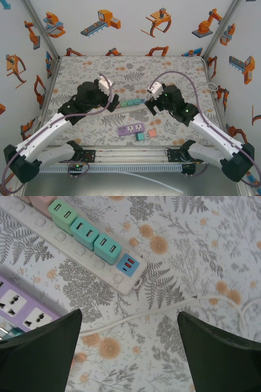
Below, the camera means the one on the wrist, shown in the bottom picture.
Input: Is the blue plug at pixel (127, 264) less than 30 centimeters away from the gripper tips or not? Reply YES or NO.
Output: YES
